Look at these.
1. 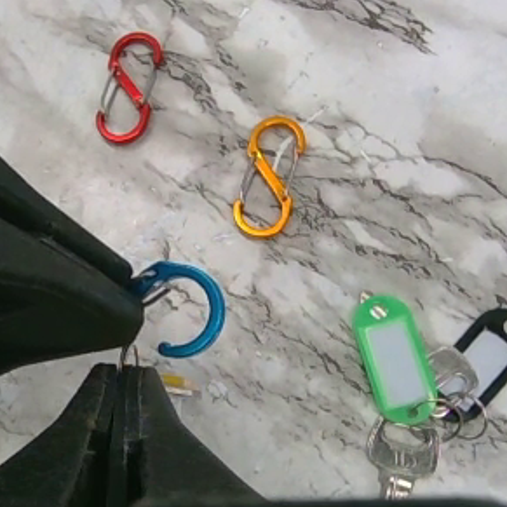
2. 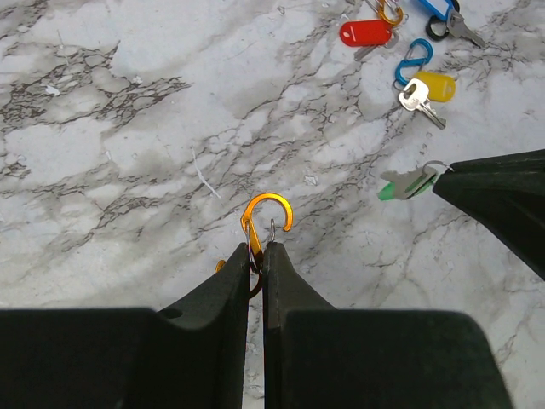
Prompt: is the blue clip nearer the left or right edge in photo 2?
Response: right

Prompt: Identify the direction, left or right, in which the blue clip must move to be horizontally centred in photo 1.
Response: right

